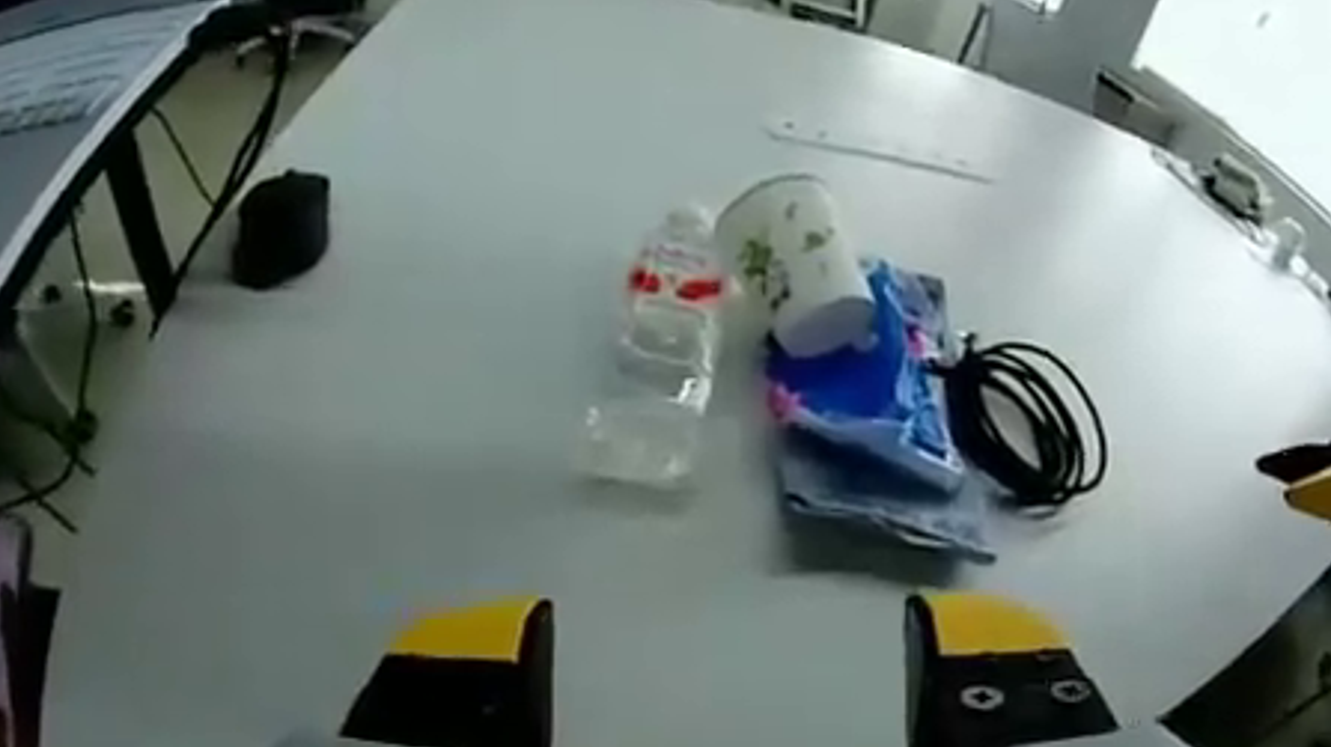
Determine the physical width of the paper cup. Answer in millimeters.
57 millimeters
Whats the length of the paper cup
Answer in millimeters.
Best guess, 93 millimeters.
